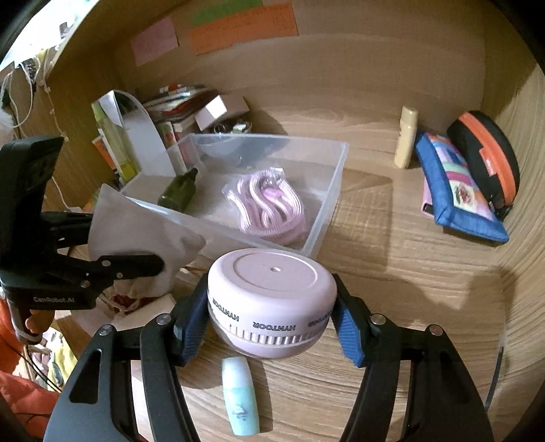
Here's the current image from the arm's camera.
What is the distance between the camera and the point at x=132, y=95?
15.0 in.
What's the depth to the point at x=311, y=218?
9.6 in.
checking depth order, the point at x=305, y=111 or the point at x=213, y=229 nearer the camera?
The point at x=213, y=229.
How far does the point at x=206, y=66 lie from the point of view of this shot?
12.0 in.
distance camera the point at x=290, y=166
10.9 in.
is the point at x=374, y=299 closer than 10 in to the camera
Yes.
